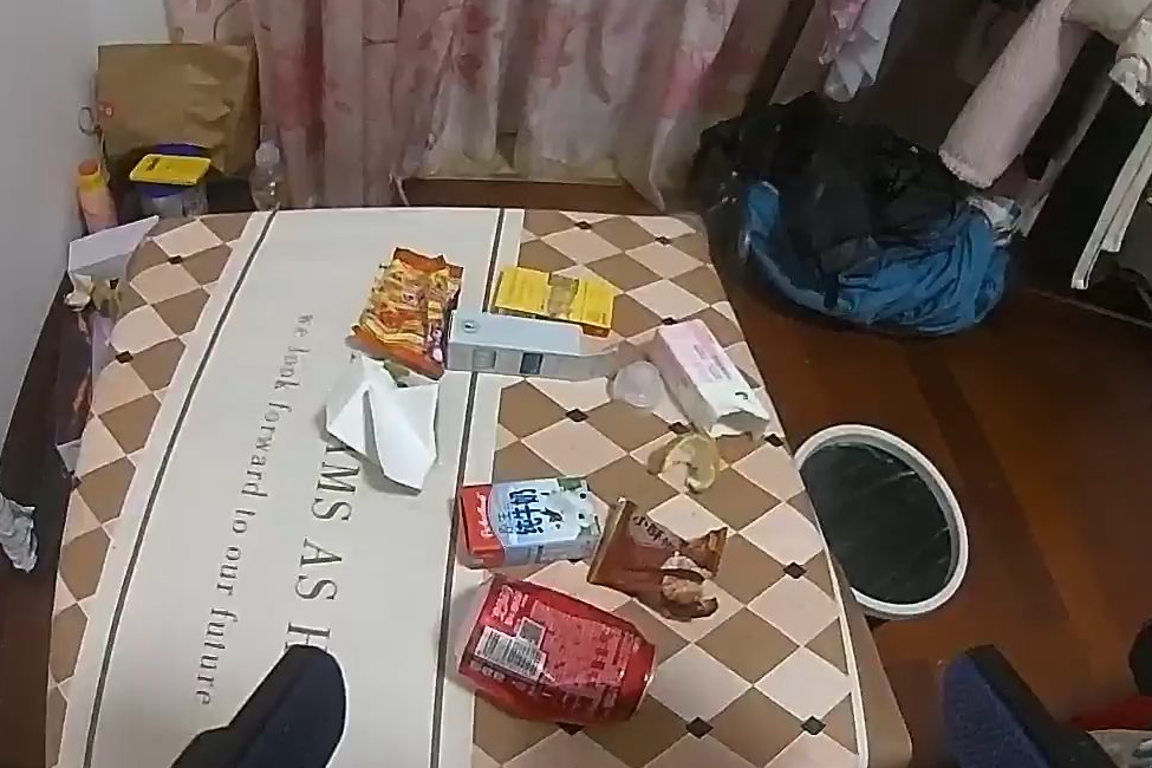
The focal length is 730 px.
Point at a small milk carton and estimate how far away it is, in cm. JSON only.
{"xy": [528, 525], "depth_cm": 45.3}
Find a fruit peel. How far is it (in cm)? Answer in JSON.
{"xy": [691, 457], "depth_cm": 55.4}
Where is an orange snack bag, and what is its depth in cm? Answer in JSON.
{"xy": [407, 304], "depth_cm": 55.0}
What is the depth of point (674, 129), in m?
1.41
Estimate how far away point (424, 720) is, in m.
0.39
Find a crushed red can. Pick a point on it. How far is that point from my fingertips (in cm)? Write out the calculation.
Where the fingertips would meet: pixel (639, 628), depth ≈ 13.1 cm
Crushed red can: pixel (554, 650), depth ≈ 38.9 cm
Ahead = object depth − fingertip depth = 38.9 − 13.1 = 25.8 cm
Right of the fingertips ≈ -4.7 cm
Down from the fingertips ≈ 8.2 cm
Total distance = √(ahead² + right² + down²) = √(25.8² + (-4.7)² + 8.2²) = 27.5 cm
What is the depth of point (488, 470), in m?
0.51
